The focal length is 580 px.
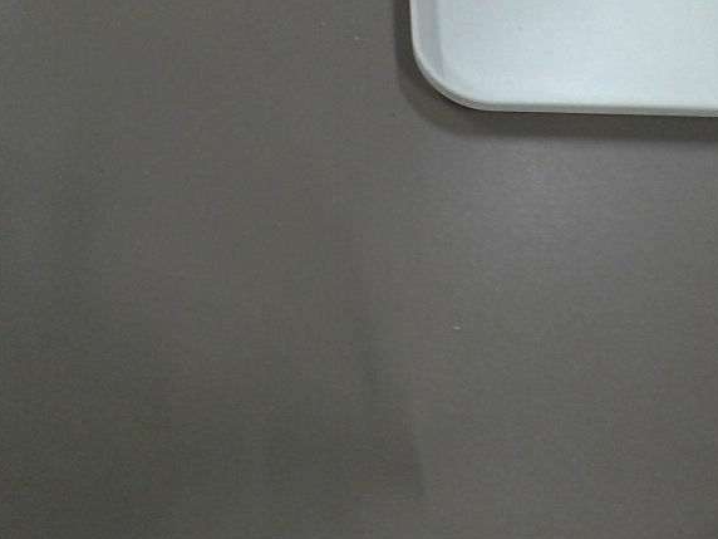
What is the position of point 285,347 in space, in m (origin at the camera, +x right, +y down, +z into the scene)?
(-0.028, 0.029, 0.222)

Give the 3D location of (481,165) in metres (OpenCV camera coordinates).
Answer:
(0.053, -0.045, 0.251)

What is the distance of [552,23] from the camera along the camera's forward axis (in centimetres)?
27.1

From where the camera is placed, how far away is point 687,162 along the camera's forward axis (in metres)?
0.256

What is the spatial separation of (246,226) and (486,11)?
15.1cm

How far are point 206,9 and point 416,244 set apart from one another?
0.148 m

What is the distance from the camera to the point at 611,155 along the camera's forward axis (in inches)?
10.05

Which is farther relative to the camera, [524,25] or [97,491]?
[524,25]

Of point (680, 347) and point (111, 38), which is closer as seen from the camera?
point (680, 347)

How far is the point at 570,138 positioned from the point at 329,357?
14.4 centimetres

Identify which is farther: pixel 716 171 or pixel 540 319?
pixel 716 171

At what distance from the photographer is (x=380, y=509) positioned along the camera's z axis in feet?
0.674

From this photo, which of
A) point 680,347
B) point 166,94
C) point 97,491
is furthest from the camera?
point 166,94

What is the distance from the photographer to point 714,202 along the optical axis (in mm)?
250

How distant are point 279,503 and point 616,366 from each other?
0.450 feet

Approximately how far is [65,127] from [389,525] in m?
0.204

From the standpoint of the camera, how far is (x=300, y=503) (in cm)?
20.5

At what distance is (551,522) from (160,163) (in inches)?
8.06

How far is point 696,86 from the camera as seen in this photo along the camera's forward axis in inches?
10.37

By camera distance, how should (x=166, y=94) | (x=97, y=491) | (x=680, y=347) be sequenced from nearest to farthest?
(x=97, y=491) → (x=680, y=347) → (x=166, y=94)

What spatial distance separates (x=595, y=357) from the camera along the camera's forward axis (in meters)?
0.226

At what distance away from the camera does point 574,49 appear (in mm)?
266

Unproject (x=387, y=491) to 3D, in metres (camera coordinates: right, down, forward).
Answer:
(0.010, 0.079, 0.207)
